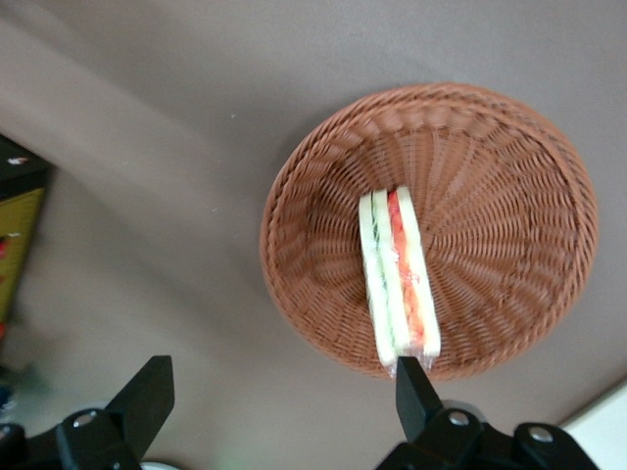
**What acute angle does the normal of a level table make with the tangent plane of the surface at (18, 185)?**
2 deg

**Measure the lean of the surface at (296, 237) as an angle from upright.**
35 deg

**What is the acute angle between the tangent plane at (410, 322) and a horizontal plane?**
45 deg

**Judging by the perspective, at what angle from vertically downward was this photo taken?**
23 deg

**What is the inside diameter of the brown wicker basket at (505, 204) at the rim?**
273 mm

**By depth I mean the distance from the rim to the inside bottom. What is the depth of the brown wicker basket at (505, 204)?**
43 mm

